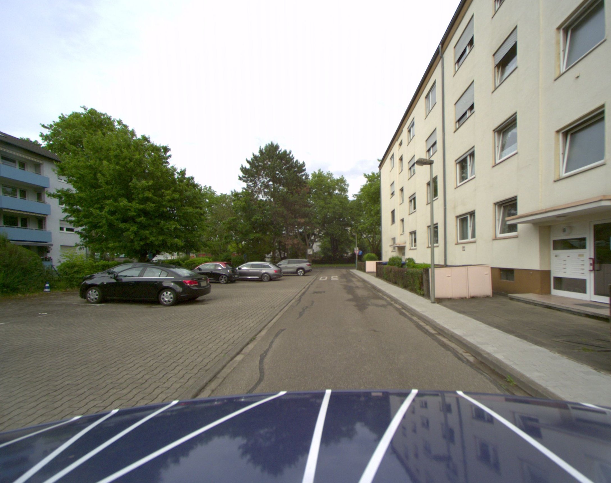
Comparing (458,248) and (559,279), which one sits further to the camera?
(458,248)

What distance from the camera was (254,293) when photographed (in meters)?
13.1

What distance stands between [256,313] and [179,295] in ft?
10.5

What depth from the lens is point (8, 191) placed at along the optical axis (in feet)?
91.3

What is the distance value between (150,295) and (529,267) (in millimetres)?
12704

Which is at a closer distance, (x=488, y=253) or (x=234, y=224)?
(x=488, y=253)

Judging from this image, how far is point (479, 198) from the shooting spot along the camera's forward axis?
33.1 feet

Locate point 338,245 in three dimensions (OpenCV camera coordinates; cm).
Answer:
(898, 116, 6712)

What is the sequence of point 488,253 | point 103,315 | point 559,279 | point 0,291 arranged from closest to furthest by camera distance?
point 559,279 → point 103,315 → point 488,253 → point 0,291

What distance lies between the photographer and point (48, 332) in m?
6.66

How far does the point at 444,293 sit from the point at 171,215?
709 inches

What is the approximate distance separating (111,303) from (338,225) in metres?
43.2

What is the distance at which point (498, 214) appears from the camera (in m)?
9.00

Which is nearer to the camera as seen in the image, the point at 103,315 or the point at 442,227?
the point at 103,315

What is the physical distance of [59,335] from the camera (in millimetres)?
6397

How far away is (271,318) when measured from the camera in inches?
291

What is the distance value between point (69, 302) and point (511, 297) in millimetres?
16527

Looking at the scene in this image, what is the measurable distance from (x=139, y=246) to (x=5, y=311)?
8.06 m

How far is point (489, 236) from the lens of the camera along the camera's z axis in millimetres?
9330

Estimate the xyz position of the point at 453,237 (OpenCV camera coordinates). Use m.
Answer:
(7.49, -0.21, 12.21)

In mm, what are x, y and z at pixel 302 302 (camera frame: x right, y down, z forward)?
(-54, 2413, 9846)

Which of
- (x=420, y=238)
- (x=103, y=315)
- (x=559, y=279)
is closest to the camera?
(x=559, y=279)

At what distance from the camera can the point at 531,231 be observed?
283 inches
